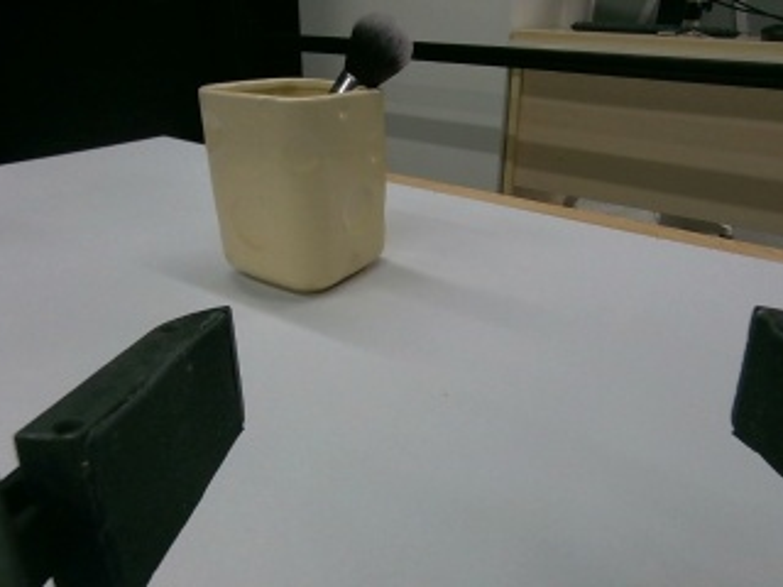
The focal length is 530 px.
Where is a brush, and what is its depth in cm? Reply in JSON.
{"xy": [380, 42], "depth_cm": 29.0}
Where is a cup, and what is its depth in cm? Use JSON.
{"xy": [294, 135], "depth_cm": 26.3}
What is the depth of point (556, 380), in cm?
24.5
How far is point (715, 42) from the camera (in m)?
1.155
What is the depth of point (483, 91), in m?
1.474
